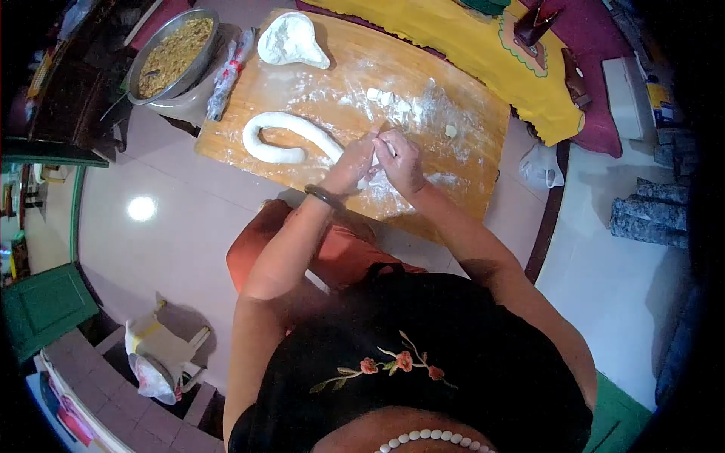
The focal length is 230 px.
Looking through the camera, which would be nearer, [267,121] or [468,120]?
[267,121]

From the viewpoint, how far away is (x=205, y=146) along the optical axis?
0.43 metres

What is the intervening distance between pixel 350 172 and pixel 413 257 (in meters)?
0.64

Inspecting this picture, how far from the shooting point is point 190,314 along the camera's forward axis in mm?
853

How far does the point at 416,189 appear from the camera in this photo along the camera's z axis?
0.37 meters

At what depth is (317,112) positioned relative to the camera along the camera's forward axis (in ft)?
1.46

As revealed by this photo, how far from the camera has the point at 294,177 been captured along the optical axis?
18.19 inches

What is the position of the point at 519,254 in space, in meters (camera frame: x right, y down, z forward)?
(1.148, 0.194, 1.261)

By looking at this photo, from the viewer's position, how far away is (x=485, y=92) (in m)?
0.47

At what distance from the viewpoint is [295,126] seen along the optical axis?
42.2cm

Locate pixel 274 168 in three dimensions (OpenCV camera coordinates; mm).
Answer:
(-153, -117, 454)

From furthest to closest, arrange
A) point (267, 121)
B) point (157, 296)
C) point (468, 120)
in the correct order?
point (157, 296)
point (468, 120)
point (267, 121)

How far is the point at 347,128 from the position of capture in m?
0.45

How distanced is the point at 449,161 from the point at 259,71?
18.99 inches

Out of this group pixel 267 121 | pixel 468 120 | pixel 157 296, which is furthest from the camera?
pixel 157 296

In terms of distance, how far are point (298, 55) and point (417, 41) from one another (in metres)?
0.61

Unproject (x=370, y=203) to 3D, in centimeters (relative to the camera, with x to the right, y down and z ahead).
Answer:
(4.2, -4.5, 47.6)

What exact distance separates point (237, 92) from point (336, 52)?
242 mm

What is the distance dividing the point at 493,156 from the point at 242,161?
23.25 inches

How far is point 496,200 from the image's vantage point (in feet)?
3.48

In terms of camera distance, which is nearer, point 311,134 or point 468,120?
point 311,134

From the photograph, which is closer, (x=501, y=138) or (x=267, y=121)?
(x=267, y=121)

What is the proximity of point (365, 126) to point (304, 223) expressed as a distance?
253 mm
